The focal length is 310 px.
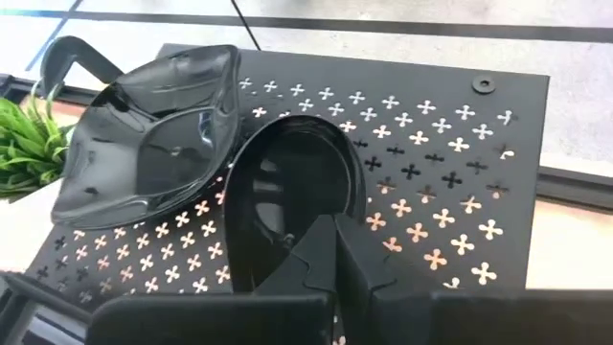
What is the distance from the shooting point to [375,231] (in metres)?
0.12

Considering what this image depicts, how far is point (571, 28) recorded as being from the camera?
1163 millimetres

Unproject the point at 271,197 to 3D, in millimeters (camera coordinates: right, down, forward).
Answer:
(-14, 10, 135)

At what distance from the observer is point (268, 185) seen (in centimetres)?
13.7

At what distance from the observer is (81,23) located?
2124 mm

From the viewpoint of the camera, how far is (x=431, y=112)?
0.14 metres

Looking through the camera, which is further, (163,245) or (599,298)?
(163,245)

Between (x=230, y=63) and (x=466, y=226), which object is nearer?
(x=466, y=226)

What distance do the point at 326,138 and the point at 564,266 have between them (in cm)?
20.4

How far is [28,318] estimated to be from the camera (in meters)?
0.13

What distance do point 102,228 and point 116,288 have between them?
3.1cm

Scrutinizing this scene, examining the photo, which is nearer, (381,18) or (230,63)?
(230,63)

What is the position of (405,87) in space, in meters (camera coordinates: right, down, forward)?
(0.048, -0.041, 0.145)

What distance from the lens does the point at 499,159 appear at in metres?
0.12

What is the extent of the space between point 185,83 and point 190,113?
15mm

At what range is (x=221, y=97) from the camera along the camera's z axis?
0.15 m

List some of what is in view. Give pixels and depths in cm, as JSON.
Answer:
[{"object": "rounded mini plate", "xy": [298, 195], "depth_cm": 13.2}, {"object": "leaf-shaped plate", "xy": [152, 134], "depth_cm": 15.6}]

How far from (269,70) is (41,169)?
9.26 inches
